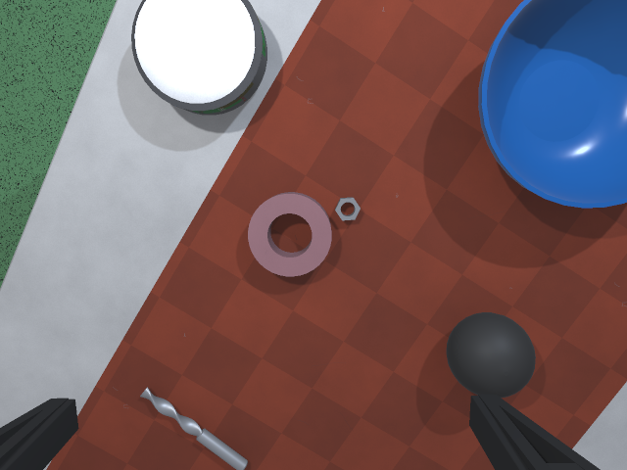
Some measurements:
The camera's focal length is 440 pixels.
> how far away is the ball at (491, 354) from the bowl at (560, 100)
0.184m
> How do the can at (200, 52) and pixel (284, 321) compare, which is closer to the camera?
The can at (200, 52)
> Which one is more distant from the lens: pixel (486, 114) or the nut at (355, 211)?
The nut at (355, 211)
